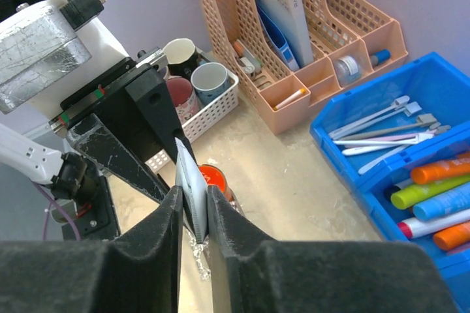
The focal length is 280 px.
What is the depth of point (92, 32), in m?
0.143
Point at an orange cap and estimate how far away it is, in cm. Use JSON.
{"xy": [453, 236], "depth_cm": 44.1}
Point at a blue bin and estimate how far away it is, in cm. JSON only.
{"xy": [426, 79], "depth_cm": 52.5}
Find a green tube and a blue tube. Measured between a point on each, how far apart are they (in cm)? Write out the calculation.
Green tube: at (415, 193), depth ~ 45.5 cm
Blue tube: at (450, 202), depth ~ 44.1 cm
Gap in the image plane ~ 4.5 cm
Depth gap = 45.5 - 44.1 = 1.4 cm
Straight-line distance = sqrt(gap in the image plane**2 + depth gap**2) = sqrt(4.5**2 + 1.4**2) = 4.7 cm
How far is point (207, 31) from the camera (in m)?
0.728
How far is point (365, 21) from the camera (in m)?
0.642
